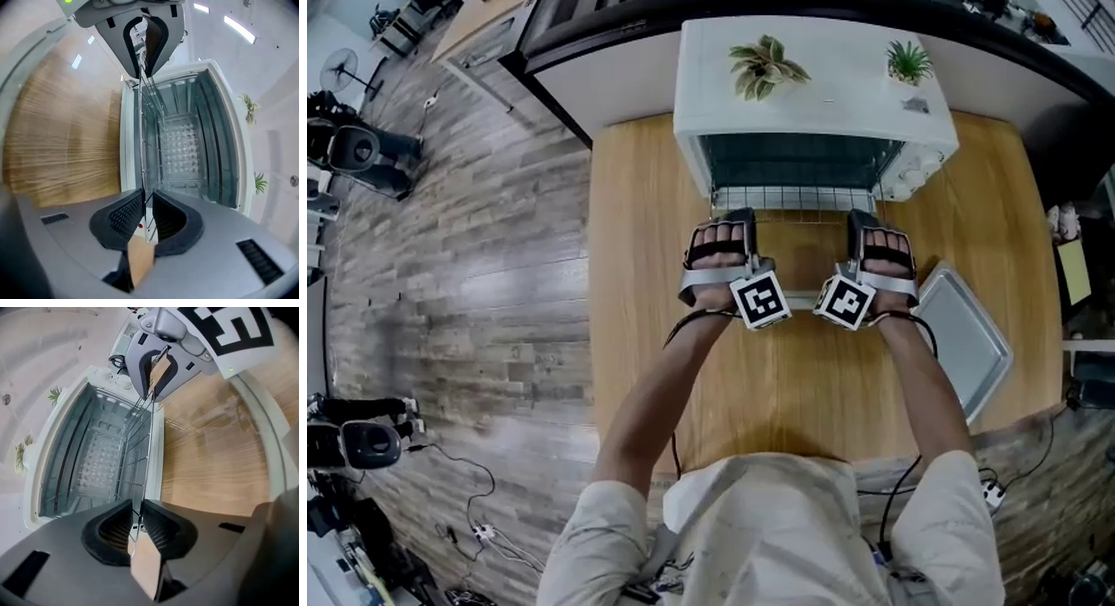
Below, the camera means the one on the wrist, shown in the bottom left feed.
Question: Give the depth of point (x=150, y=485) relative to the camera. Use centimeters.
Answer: approximately 19 cm

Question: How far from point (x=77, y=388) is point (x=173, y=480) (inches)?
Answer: approximately 12 in

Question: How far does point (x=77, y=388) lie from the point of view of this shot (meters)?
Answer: approximately 0.13 m

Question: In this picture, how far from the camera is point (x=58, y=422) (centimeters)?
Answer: approximately 10 cm

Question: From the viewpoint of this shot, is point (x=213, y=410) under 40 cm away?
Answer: yes

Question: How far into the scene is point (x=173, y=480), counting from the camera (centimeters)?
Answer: approximately 18 cm

